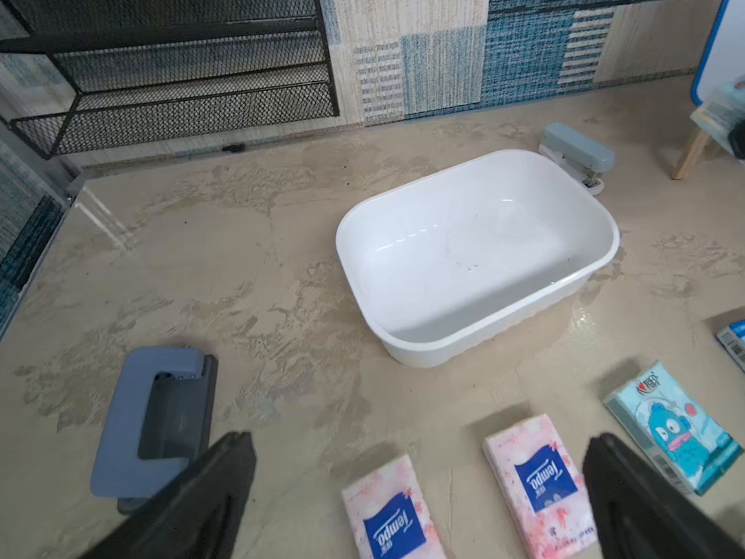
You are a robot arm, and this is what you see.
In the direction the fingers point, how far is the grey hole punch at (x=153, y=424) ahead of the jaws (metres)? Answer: Approx. 0.126 metres
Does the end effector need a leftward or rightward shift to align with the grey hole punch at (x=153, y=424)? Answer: Left
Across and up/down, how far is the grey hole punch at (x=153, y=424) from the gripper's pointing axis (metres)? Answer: Left 0.210 metres, down 0.150 metres
